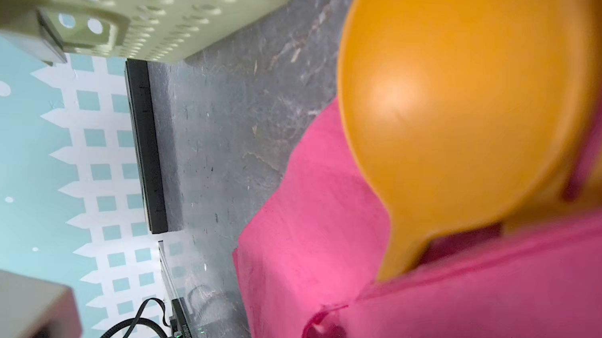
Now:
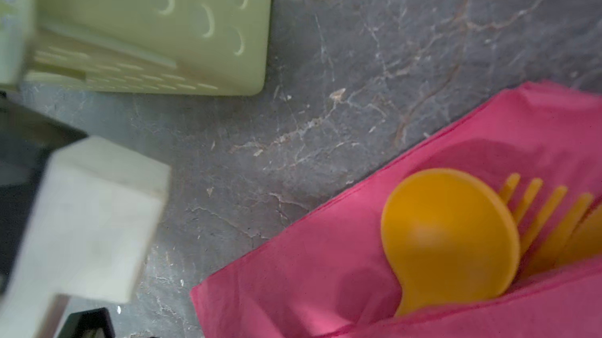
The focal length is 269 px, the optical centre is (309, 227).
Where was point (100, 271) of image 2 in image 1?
moved
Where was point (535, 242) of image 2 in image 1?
moved
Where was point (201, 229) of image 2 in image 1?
[249, 178]
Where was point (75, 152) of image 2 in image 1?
moved
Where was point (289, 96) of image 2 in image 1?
out of view
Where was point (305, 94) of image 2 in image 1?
out of view
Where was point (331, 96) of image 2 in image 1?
out of view
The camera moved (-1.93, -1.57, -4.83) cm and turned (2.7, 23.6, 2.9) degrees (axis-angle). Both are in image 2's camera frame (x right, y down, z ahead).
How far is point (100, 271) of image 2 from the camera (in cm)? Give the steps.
Match in image 1: it moved, so can't triangulate
Estimated depth ≈ 5.6 cm
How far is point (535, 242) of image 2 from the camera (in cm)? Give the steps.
Match in image 1: it moved, so can't triangulate
Estimated depth ≈ 7.9 cm
